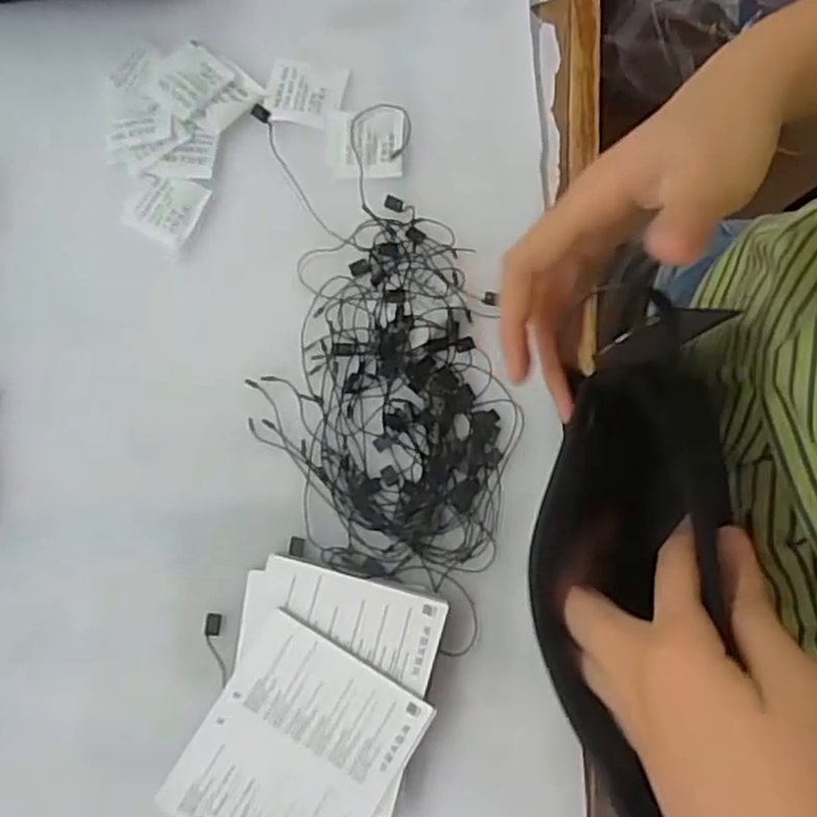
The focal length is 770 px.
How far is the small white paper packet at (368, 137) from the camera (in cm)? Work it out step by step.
Opposite edges: (327, 141), (408, 141)
True span ~ 4.5 cm
Apparent span = 408 - 327 = 81 px
Distance from the camera = focal length * true span / apparent span = 770 * 4.5 / 81 = 42.8 cm
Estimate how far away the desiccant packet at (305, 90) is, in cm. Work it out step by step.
Opposite edges: (265, 88), (344, 101)
True span ~ 4.5 cm
Apparent span = sqrt((344 - 265)**2 + (101 - 88)**2) = 80 px
Distance from the camera = focal length * true span / apparent span = 770 * 4.5 / 80 = 43.3 cm
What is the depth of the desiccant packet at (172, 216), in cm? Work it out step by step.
Opposite edges: (129, 187), (202, 219)
True span ~ 4.4 cm
Apparent span = sqrt((202 - 129)**2 + (219 - 187)**2) = 80 px
Distance from the camera = focal length * true span / apparent span = 770 * 4.4 / 80 = 42.4 cm
